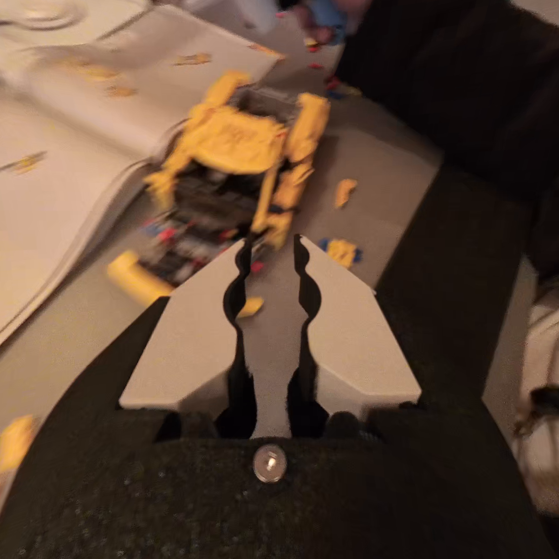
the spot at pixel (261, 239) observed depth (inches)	9
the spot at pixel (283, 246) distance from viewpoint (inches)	10
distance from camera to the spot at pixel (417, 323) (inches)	9
